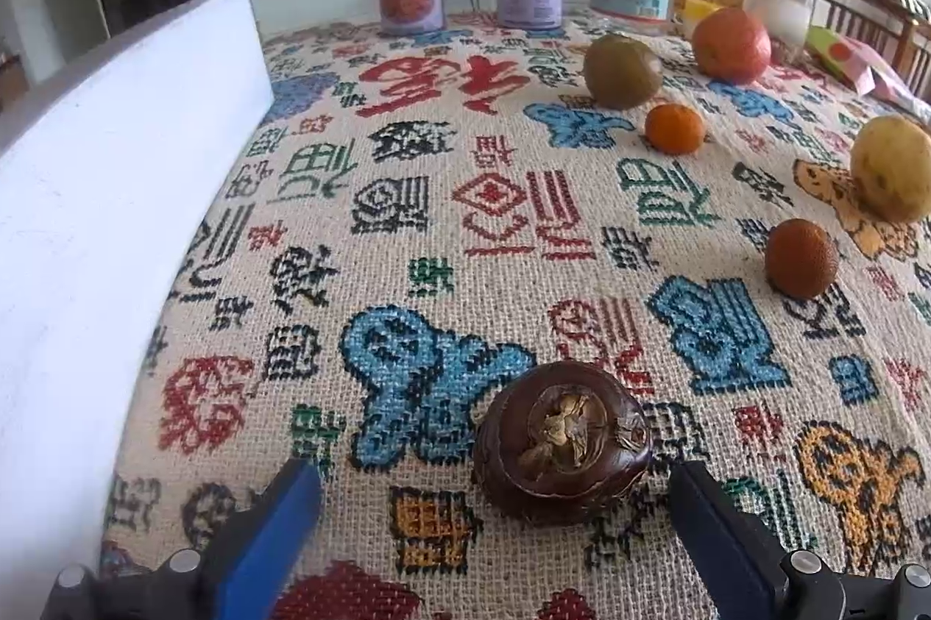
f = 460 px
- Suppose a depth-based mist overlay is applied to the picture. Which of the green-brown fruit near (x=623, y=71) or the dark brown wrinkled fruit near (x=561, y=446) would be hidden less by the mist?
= the dark brown wrinkled fruit
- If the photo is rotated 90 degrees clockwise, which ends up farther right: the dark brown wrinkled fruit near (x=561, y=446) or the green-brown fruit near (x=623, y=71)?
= the green-brown fruit
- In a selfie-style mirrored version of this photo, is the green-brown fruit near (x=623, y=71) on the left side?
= yes
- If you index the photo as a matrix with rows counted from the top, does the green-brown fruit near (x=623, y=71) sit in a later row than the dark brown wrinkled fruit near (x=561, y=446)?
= no
